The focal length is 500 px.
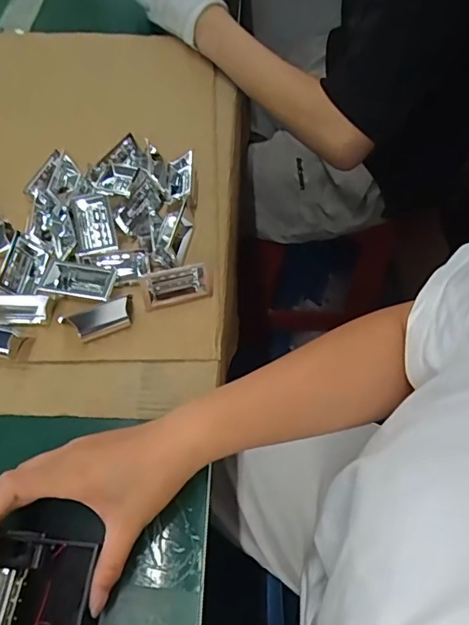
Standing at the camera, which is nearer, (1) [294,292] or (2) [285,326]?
(2) [285,326]

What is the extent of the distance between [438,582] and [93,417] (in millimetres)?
285

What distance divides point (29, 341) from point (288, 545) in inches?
14.12

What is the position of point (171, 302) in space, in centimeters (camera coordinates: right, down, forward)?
(-6.0, -1.0, 47.6)

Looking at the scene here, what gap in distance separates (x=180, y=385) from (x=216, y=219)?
0.196 metres

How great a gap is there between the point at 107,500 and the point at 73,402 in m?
0.118

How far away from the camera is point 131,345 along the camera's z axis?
0.446 m

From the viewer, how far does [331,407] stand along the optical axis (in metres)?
0.385

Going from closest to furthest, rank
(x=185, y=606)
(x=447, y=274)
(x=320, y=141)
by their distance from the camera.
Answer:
(x=185, y=606) → (x=447, y=274) → (x=320, y=141)

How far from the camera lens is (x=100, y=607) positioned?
32.3 cm

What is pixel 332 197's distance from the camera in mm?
823

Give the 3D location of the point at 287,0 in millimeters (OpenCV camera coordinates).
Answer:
(103, -606, 967)

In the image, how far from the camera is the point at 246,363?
1.234m

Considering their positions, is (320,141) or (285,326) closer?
(320,141)

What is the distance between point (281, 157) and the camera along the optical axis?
2.762 feet

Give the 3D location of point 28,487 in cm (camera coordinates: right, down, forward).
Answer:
(-13.0, 11.1, 31.4)

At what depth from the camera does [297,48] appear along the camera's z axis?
3.567 ft

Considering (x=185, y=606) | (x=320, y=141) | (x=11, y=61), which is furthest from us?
(x=11, y=61)

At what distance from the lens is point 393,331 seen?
41.3 centimetres

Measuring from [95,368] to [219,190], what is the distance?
0.791 feet

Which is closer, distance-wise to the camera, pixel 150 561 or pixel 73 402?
pixel 150 561

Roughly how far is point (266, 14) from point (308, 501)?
0.964 metres

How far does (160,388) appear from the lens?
1.418ft
